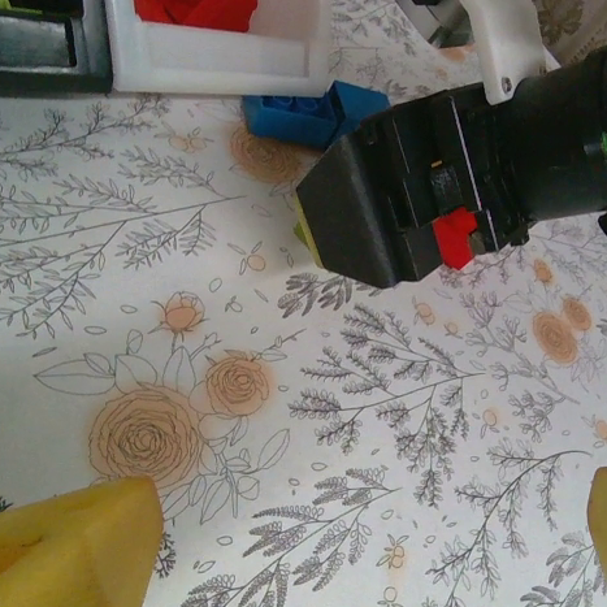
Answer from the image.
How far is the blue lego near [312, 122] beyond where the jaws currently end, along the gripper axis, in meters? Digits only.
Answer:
0.240
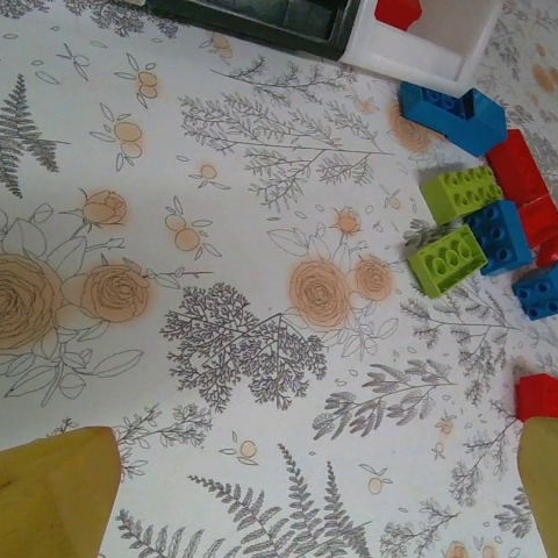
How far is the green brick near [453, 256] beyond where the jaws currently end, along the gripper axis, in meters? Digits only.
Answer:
0.215
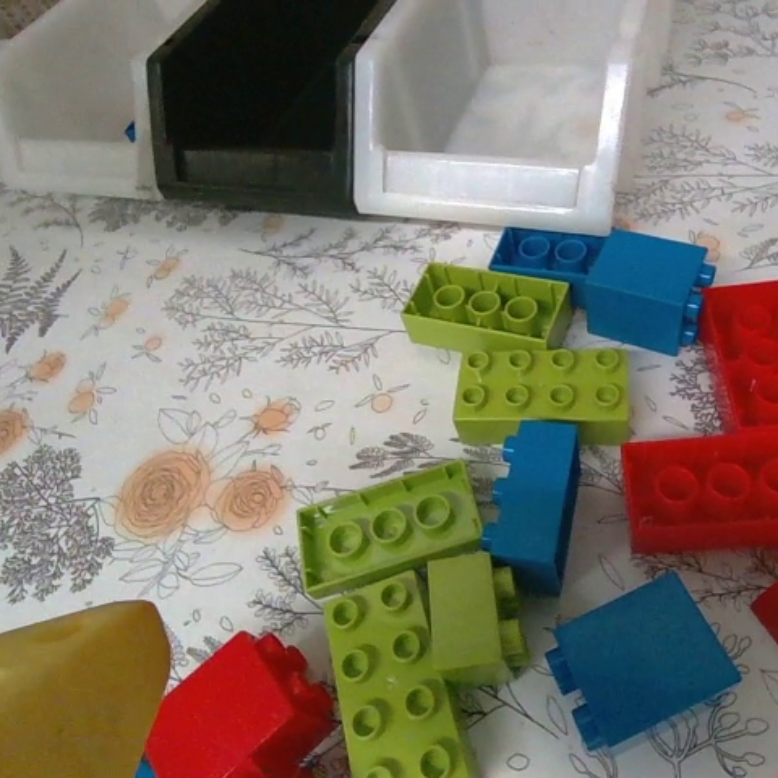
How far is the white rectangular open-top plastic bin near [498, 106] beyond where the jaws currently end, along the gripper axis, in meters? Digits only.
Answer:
0.338
